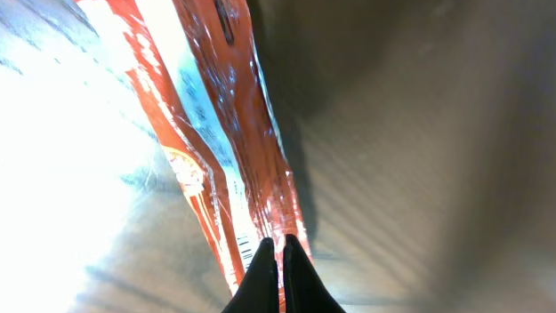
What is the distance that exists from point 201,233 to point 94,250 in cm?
4.9

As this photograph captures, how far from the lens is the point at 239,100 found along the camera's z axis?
11.1 cm

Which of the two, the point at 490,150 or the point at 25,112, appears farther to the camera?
the point at 490,150

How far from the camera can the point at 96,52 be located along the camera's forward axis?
9.7 cm

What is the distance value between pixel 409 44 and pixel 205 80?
92 mm

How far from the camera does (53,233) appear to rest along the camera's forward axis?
0.402ft

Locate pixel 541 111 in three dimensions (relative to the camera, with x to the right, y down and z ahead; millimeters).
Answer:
(160, -27, 176)

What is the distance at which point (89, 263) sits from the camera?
0.134 metres

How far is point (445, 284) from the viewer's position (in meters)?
0.238

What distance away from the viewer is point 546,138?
189mm

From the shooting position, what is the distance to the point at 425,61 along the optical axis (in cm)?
13.6

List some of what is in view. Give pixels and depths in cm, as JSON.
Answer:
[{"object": "red packet", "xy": [229, 129], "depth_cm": 11.3}]

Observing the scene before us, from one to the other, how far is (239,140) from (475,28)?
12.3 centimetres

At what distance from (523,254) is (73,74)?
1.127ft

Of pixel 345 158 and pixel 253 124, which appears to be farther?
pixel 345 158

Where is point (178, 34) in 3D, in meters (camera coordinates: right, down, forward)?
(-0.033, -0.041, 0.095)

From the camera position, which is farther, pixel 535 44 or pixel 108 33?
pixel 535 44

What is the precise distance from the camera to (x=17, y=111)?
98mm
